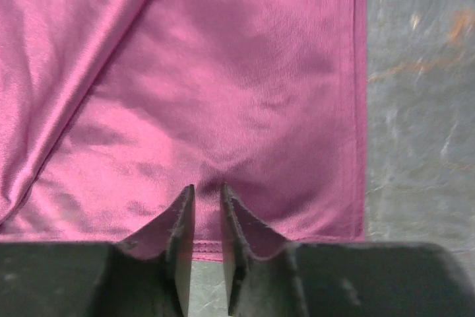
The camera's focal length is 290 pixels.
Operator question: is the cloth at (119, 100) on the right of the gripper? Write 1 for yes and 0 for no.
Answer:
0
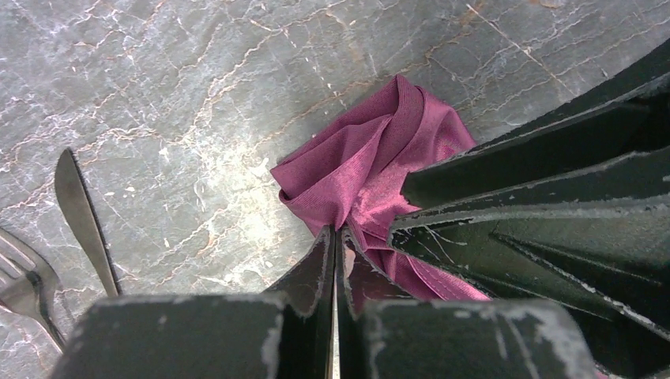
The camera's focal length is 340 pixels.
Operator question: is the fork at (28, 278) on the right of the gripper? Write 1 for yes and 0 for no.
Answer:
0
